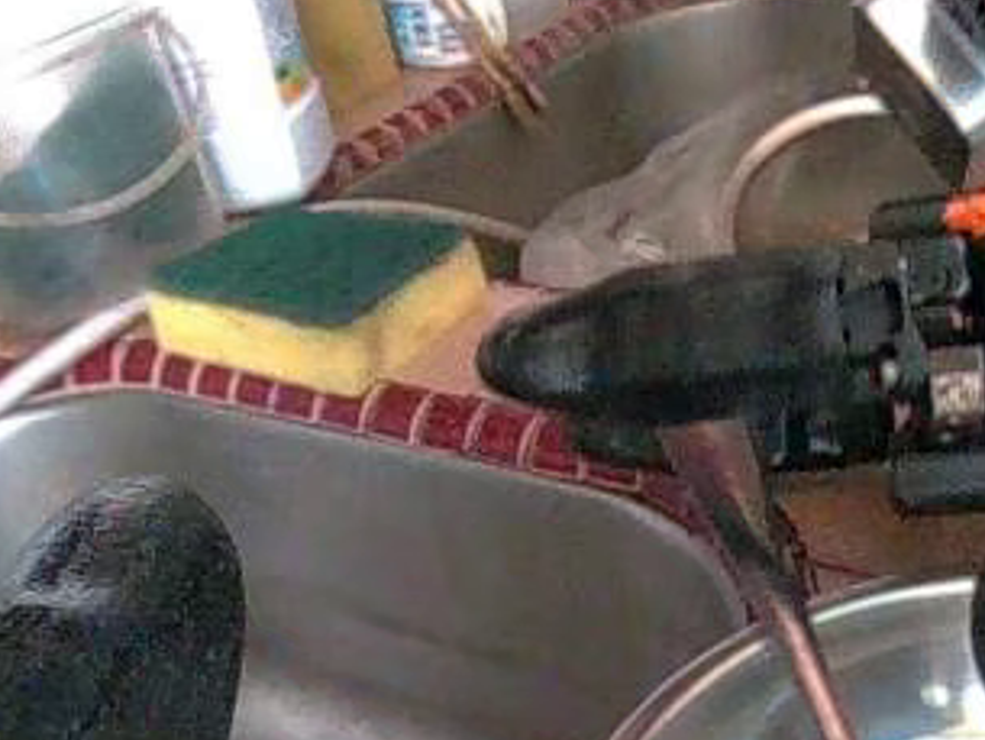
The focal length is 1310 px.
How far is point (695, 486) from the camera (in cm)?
24.1
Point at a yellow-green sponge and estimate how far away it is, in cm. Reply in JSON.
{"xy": [324, 302], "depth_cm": 40.2}
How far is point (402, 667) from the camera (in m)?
0.442
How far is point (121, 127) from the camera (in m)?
0.456
